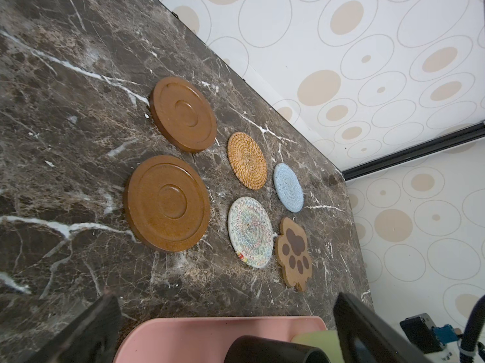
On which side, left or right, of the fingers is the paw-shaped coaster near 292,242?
right
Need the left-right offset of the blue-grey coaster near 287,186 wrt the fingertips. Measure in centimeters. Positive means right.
13.6
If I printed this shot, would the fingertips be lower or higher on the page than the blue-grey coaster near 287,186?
lower
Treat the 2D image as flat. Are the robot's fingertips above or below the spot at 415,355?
above
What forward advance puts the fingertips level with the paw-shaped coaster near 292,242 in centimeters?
26.9
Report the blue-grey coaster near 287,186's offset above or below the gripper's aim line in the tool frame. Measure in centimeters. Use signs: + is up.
-13.2
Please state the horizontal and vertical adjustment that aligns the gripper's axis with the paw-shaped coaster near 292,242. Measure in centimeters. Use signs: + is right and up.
(13.0, -20.1)
